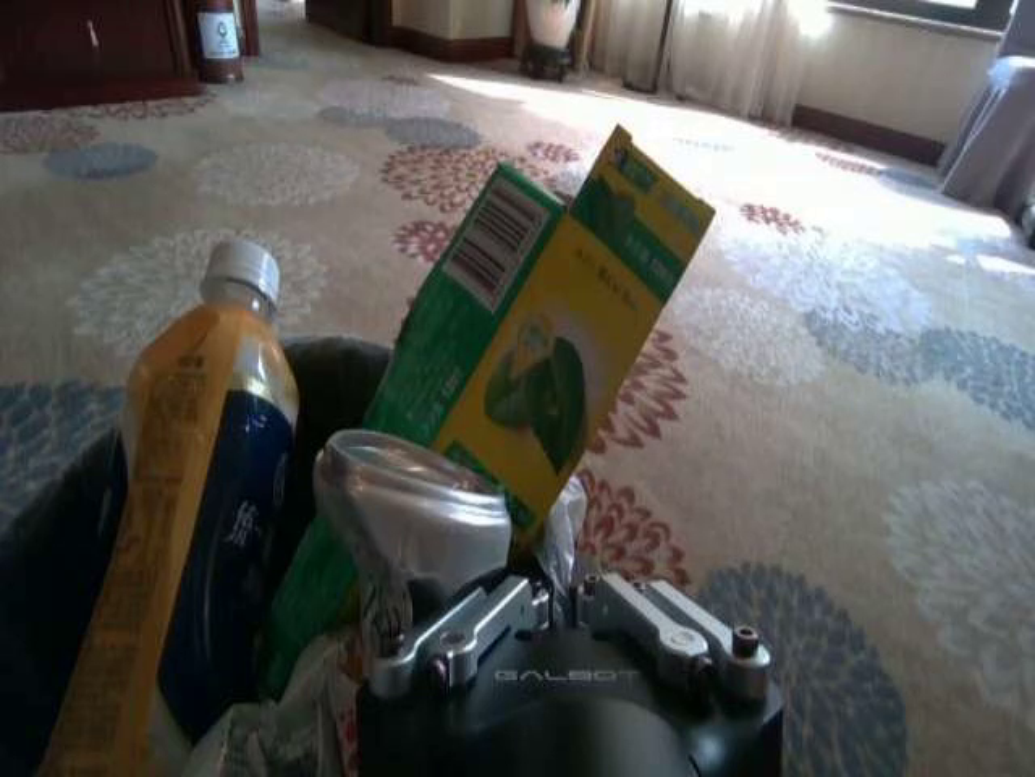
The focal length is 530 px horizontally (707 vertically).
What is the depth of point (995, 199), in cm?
222.5
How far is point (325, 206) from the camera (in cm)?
137.0
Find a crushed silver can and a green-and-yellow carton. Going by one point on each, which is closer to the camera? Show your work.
Crushed silver can: pixel (414, 517), depth ≈ 13.6 cm
Green-and-yellow carton: pixel (537, 308), depth ≈ 16.4 cm
Depths: 13.6 < 16.4
Closer to the camera: crushed silver can
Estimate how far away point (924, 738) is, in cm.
57.7
